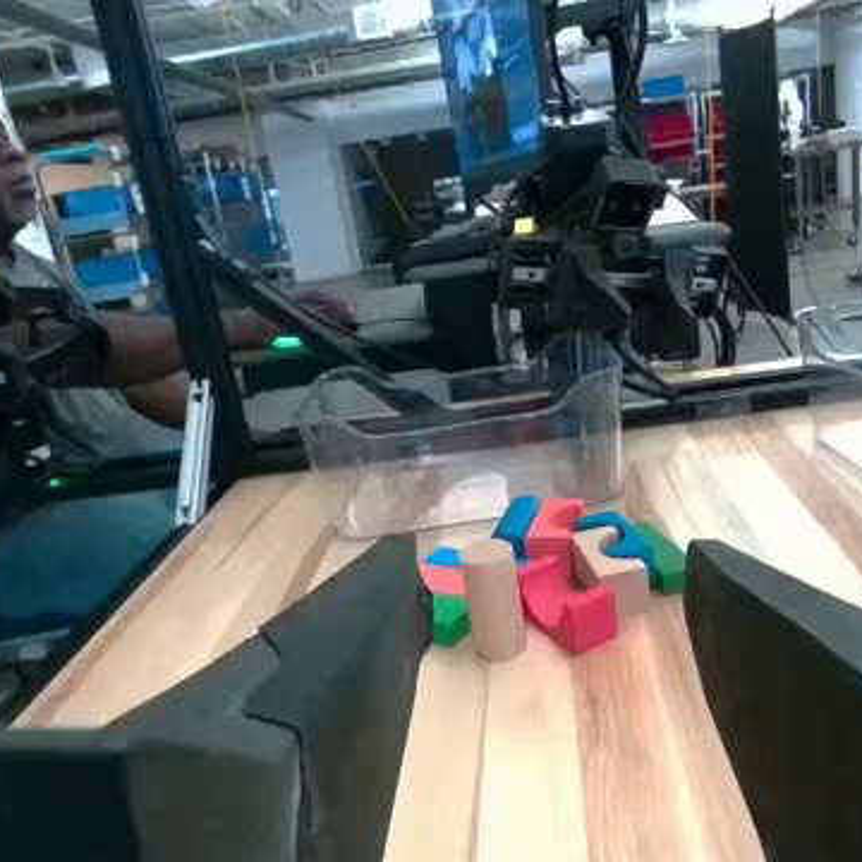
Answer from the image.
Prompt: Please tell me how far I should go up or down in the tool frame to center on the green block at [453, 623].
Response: Down 0.198 m.

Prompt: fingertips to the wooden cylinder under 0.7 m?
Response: Yes.

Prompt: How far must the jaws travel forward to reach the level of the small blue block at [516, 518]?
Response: Approximately 0.358 m.

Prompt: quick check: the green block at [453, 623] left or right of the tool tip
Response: Left.

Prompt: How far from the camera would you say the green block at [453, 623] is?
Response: Approximately 0.438 m.

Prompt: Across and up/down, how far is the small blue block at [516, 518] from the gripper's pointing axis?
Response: Right 0.009 m, down 0.172 m.

